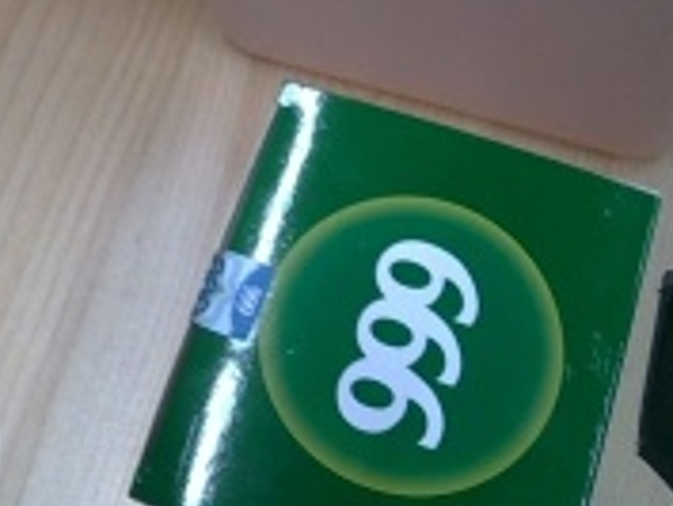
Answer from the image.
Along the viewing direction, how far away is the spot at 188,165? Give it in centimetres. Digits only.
23.8

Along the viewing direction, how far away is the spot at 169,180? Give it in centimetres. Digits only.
23.6

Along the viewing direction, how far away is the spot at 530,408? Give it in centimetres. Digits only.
14.7

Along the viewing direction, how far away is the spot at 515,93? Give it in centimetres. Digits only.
23.0

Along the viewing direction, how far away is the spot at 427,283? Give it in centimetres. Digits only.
15.3

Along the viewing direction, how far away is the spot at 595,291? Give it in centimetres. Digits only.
15.5

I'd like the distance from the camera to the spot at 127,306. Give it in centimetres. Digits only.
22.4

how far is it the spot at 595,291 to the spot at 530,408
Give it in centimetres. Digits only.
2.5

